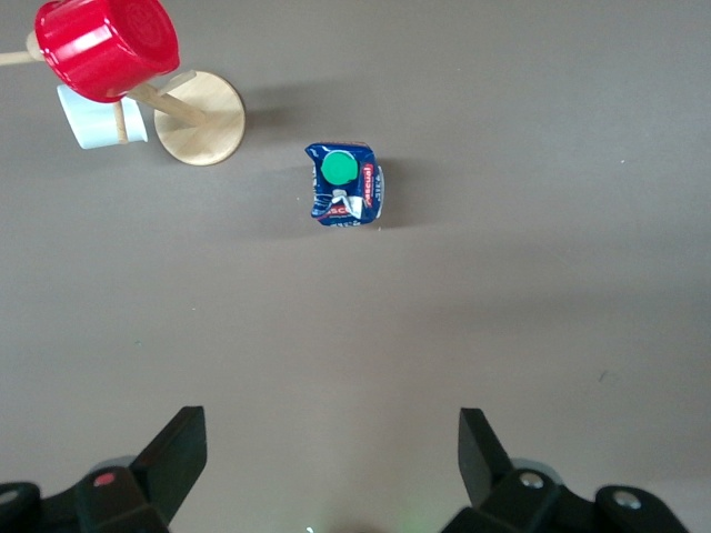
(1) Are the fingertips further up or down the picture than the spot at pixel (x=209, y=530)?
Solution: up
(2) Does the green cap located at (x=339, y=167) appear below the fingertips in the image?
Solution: no
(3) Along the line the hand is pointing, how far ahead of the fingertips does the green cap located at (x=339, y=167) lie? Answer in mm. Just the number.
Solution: 260
